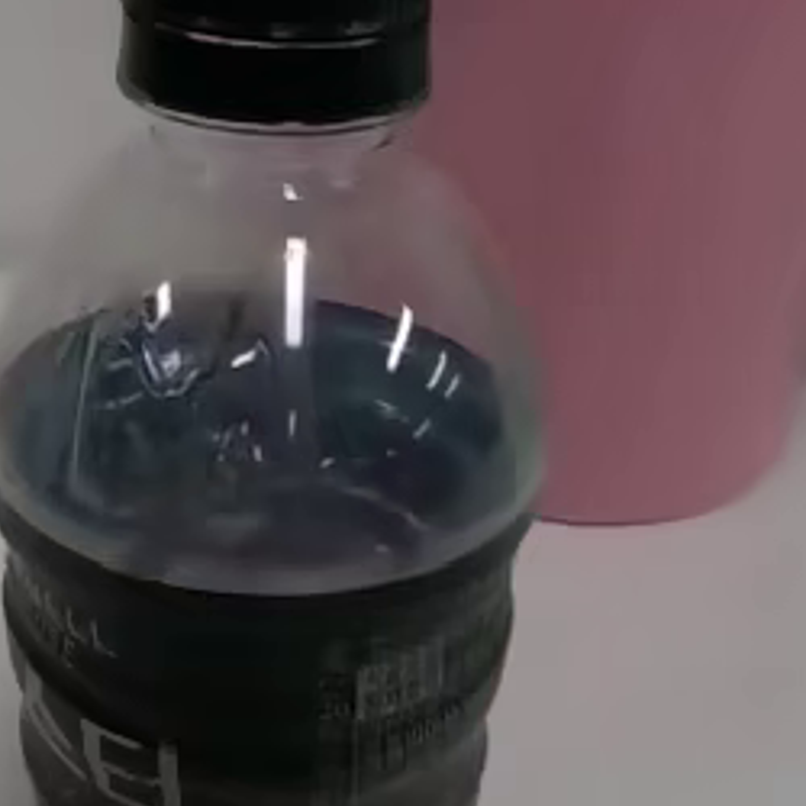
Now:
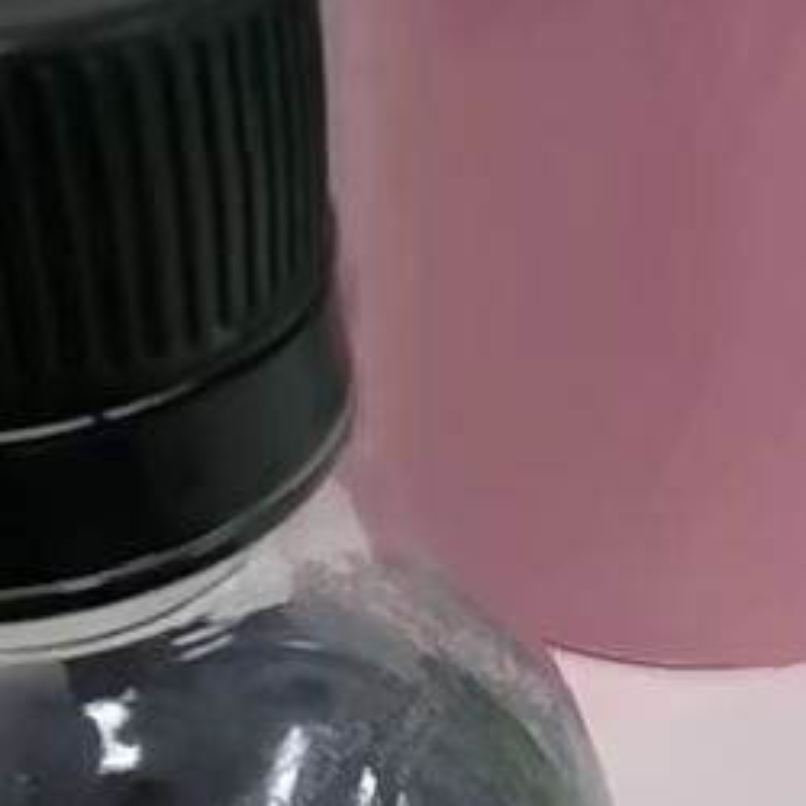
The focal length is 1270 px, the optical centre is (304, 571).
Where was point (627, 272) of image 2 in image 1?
[543, 192]
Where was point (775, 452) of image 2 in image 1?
[651, 341]
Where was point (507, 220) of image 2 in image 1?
[454, 152]
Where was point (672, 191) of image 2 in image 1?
[577, 130]
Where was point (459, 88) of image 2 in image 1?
hidden
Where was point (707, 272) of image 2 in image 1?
[602, 193]
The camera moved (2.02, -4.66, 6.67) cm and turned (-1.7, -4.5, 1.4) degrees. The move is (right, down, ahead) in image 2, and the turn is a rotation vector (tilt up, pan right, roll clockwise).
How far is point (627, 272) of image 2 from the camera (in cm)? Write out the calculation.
Match in image 1: (543, 192)
Lens distortion: small
With the camera's turn undone = (543, 192) rotated by (1.7, 4.5, -1.4) degrees = (641, 136)
Shift in y = 136 − 272 = -136 px
Pixels from centre = 136 − 571 = -435 px
Depth = (focal length × move down − pixels from centre × move ahead) ÷ shift = (1270 × (-4.66) − (-435) × 6.67) ÷ (-136) = (-5918.2 − (-2901.45)) ÷ (-136) = -3016.75 ÷ (-136) = 22.2 cm
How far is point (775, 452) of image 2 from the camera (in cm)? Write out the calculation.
Match in image 1: (651, 341)
Lens distortion: small
With the camera's turn undone = (651, 341) rotated by (1.7, 4.5, -1.4) degrees = (757, 286)
Shift in y = 286 − 452 = -166 px
Pixels from centre = 286 − 571 = -285 px
Depth = (focal length × move down − pixels from centre × move ahead) ÷ shift = (1270 × (-4.66) − (-285) × 6.67) ÷ (-166) = (-5918.2 − (-1900.95)) ÷ (-166) = -4017.25 ÷ (-166) = 24.2 cm
